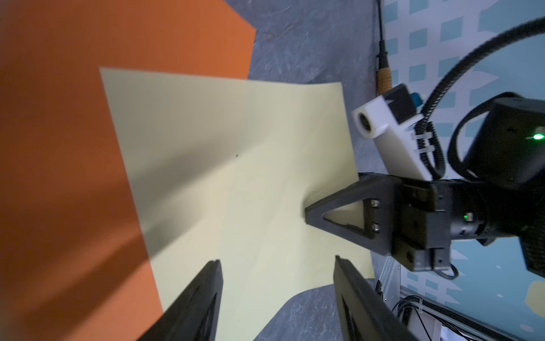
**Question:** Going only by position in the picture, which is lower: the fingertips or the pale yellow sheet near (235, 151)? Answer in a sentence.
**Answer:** In the picture, the fingertips appear lower than the pale yellow sheet near (235, 151).

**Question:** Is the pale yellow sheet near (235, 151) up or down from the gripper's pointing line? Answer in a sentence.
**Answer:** To aim directly at the pale yellow sheet near (235, 151), the end effector must shift, in its own frame, up.

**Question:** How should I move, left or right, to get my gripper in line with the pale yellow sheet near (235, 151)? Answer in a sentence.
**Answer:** Compared with the jaws, the pale yellow sheet near (235, 151) is off to the left.

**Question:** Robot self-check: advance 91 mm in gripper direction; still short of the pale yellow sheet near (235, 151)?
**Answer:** Nope

